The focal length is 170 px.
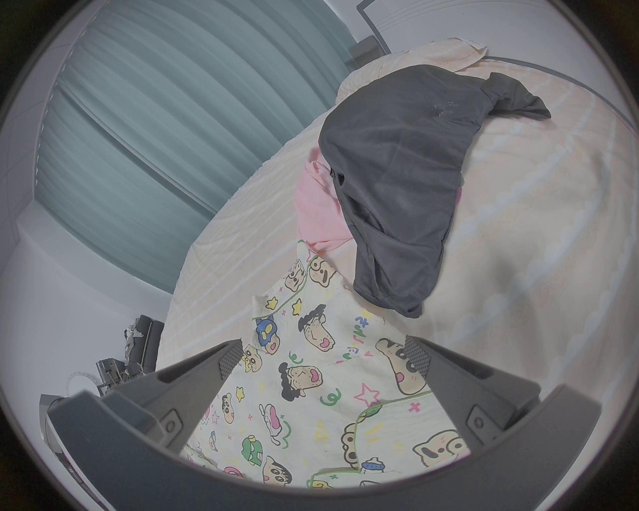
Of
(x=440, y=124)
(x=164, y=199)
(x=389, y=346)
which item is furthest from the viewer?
(x=164, y=199)

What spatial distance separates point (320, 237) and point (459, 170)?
18.9cm

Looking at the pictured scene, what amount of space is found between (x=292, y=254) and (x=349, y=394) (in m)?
0.22

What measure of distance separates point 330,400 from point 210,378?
0.421 feet

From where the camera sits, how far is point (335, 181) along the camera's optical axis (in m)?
0.20

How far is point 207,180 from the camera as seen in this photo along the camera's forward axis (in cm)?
113.5

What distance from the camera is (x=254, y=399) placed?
18.2cm

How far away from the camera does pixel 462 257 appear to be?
133 millimetres

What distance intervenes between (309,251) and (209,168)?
1350 mm

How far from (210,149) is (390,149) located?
1.36m

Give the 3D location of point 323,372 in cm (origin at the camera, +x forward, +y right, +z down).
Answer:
(15.4, 0.5, 11.8)

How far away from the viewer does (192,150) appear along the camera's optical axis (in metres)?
0.96

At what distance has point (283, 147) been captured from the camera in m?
0.82

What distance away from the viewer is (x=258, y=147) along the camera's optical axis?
3.549 feet

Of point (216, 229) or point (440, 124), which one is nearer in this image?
point (440, 124)

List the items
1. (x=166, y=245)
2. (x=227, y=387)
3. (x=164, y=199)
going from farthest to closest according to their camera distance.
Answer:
(x=166, y=245) → (x=164, y=199) → (x=227, y=387)

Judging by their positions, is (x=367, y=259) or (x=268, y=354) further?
(x=268, y=354)

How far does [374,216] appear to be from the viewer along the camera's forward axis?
154 millimetres

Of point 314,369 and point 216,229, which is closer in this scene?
point 314,369

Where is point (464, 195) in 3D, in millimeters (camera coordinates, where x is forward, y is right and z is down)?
(154, 167, -69)

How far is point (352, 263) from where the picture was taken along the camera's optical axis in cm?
20.7

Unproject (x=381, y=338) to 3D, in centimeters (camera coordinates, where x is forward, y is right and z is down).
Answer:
(12.7, 5.1, 6.7)

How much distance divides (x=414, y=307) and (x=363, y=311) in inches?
1.79
